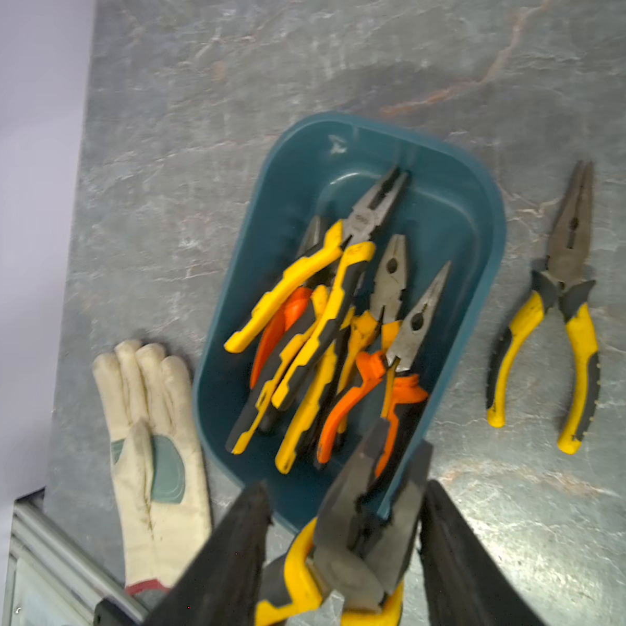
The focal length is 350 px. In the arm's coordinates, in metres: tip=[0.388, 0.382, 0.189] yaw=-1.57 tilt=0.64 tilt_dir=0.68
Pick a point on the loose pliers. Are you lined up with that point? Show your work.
Loose pliers: pixel (562, 303)
Spot straight below the gripper: (425, 406)
Gap right in the image ~ 0.071 m
Gap up in the image ~ 0.055 m
Image right, in the arm's axes = (cos(yaw), sin(yaw)) = (cos(-1.57), sin(-1.57)) = (0.001, -1.000)
Image up, in the arm's axes = (-sin(yaw), cos(yaw)) = (1.000, 0.001)
Move = gap right * image right + gap up * image up = 0.071 * (0.001, -1.000) + 0.055 * (1.000, 0.001) = (0.055, -0.071) m
New position = tip + move = (0.388, 0.382) + (0.055, -0.071) = (0.443, 0.311) m
Length of the move = sqrt(0.055**2 + (-0.071)**2) = 0.090 m
Lined up (within 0.02 m)? 0.090 >= 0.02, so no
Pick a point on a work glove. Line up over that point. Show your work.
Work glove: pixel (149, 423)
Spot straight below the gripper: (425, 406)
Gap right in the image ~ -0.303 m
Gap up in the image ~ -0.064 m
Image right, in the arm's axes = (cos(yaw), sin(yaw)) = (cos(-1.57), sin(-1.57)) = (0.001, -1.000)
Image up, in the arm's axes = (-sin(yaw), cos(yaw)) = (1.000, 0.001)
Move = gap right * image right + gap up * image up = -0.303 * (0.001, -1.000) + (-0.064) * (1.000, 0.001) = (-0.064, 0.303) m
New position = tip + move = (0.388, 0.382) + (-0.064, 0.303) = (0.324, 0.685) m
Length of the move = sqrt((-0.064)**2 + 0.303**2) = 0.310 m
Lined up before moving (within 0.02 m)? 0.310 >= 0.02, so no
